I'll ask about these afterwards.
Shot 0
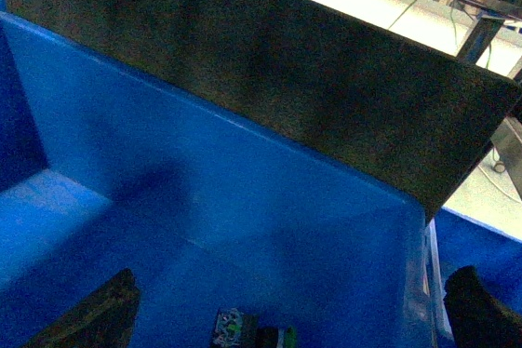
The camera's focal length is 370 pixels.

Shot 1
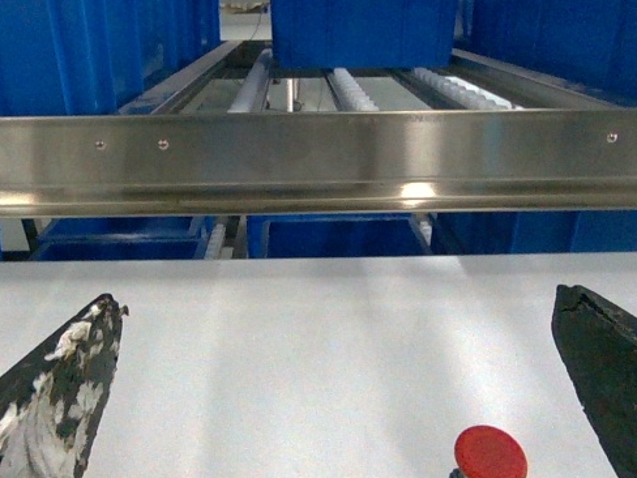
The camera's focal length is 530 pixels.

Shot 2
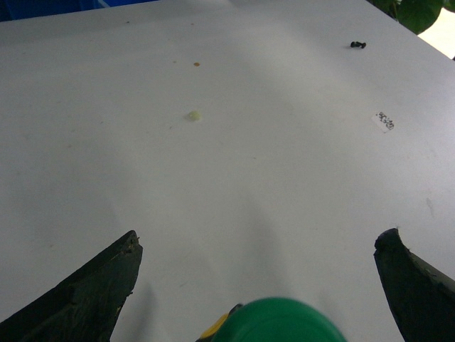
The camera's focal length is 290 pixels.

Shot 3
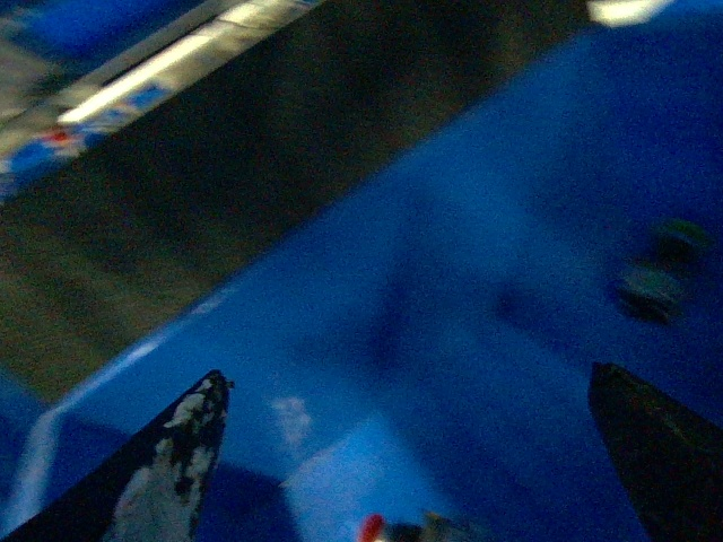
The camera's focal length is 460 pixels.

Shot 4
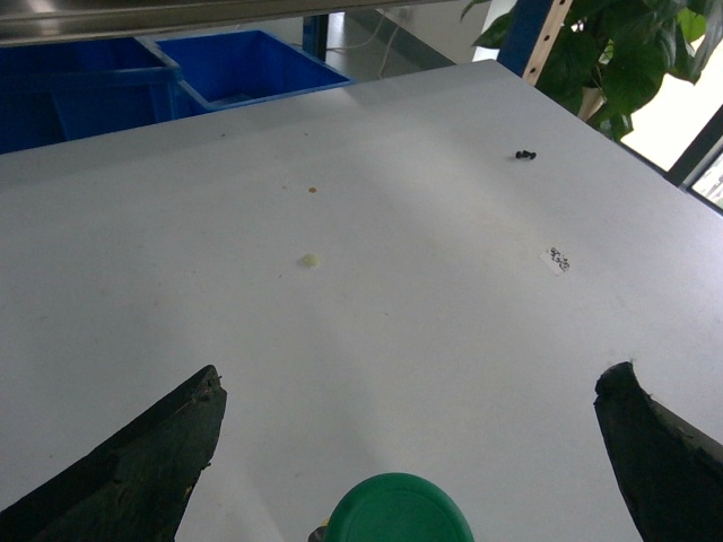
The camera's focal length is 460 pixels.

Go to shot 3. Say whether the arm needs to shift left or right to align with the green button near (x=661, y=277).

right

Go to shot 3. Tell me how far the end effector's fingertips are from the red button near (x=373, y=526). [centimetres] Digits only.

20.9

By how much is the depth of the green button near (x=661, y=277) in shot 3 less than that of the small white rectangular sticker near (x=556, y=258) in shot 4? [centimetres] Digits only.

6.0

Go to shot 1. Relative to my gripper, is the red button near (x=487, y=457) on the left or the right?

right

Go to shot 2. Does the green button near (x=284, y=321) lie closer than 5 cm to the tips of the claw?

Yes

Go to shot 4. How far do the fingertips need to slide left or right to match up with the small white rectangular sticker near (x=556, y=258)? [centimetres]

14.0 to the right

